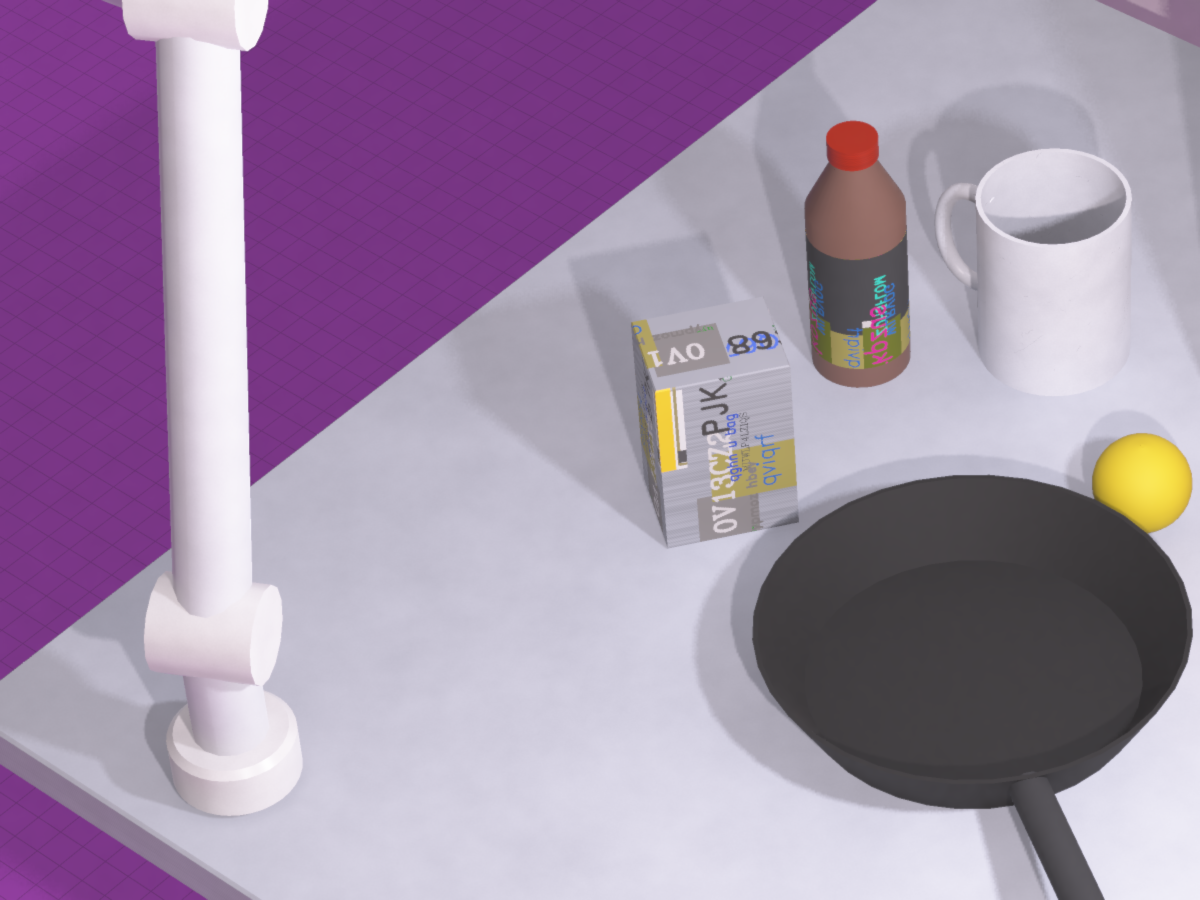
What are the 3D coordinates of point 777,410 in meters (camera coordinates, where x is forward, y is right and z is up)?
(2.708, 0.099, 0.022)

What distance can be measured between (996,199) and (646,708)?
38.9 cm

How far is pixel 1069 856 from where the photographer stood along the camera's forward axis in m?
2.487

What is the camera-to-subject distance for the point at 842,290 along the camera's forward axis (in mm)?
2802

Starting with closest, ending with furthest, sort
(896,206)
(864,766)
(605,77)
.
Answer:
(864,766) < (896,206) < (605,77)

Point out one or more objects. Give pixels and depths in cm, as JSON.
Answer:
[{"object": "box", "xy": [716, 421], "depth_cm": 270.3}, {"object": "mug", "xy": [1048, 269], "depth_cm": 276.9}]

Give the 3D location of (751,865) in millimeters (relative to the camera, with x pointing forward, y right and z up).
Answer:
(2576, 81, -222)

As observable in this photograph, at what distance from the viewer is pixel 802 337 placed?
2.888m

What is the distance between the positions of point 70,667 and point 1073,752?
566mm

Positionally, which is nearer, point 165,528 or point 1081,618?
point 1081,618

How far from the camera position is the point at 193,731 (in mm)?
2617

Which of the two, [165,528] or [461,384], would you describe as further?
[165,528]

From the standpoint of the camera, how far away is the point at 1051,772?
255.0 cm

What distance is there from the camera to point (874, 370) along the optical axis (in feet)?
9.327

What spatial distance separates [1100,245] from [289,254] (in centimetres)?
162.3

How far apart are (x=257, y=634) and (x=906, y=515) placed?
396mm

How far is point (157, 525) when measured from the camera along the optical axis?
13.248 feet

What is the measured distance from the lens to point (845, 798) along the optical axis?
260.8 centimetres
